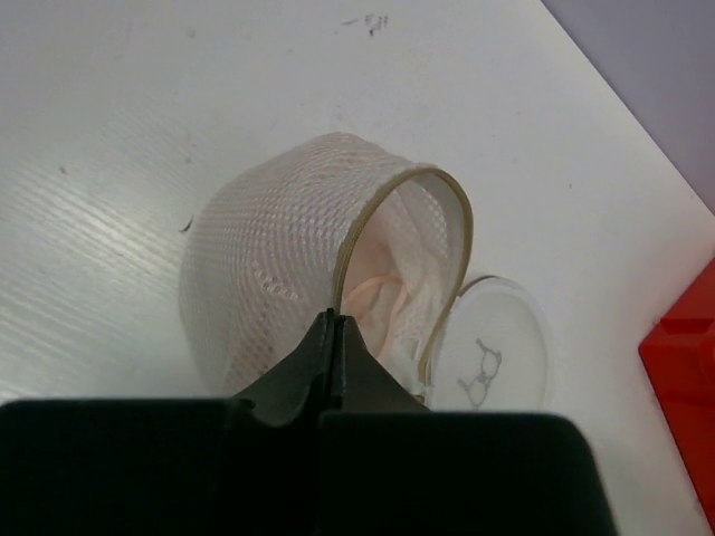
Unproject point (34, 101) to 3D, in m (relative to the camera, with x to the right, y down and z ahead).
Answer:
(-0.171, -0.090, 0.230)

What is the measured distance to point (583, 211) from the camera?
0.439 meters

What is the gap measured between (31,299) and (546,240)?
0.395 metres

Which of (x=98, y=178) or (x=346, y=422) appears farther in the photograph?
(x=98, y=178)

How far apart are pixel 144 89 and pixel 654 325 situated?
53.5 centimetres

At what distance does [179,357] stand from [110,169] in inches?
4.50

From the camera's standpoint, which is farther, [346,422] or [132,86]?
[132,86]

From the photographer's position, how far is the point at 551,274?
408 mm

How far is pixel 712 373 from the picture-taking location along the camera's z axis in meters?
0.392

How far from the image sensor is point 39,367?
223 mm

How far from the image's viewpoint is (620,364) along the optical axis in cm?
44.7

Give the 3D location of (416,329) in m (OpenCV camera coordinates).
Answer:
(0.037, 0.036, 0.267)

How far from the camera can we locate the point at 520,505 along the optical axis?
2.9cm

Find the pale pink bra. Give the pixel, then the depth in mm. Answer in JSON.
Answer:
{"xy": [363, 293], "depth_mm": 260}

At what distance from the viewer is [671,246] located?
511mm

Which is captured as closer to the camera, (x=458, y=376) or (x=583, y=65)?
(x=458, y=376)

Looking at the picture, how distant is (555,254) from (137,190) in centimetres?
35.6

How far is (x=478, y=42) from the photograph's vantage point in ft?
1.277
